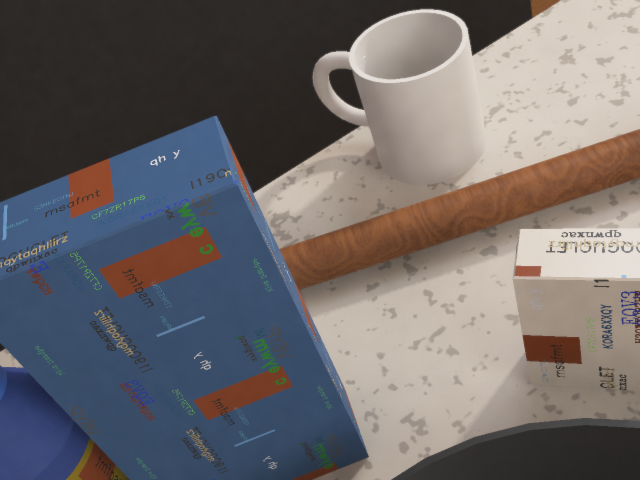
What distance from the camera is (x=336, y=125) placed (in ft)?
2.91

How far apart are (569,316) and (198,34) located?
515 millimetres

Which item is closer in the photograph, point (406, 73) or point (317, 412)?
point (317, 412)

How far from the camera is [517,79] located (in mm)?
524

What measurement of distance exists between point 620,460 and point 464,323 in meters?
0.12

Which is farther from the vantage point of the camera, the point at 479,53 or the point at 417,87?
the point at 479,53

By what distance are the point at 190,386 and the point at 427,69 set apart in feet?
0.90

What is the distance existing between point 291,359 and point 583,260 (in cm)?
11.9

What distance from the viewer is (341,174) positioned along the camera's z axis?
20.07 inches

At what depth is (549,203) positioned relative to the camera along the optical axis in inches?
16.96

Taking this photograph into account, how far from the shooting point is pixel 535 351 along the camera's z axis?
0.35 meters

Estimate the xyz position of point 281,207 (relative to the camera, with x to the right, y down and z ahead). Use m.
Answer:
(-0.024, -0.020, 0.505)

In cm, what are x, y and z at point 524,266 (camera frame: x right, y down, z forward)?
(8.1, 1.0, 32.3)

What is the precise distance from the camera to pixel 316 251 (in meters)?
0.44

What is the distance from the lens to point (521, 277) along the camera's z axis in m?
0.32

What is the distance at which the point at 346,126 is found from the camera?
2.934ft

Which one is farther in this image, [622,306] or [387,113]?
[387,113]
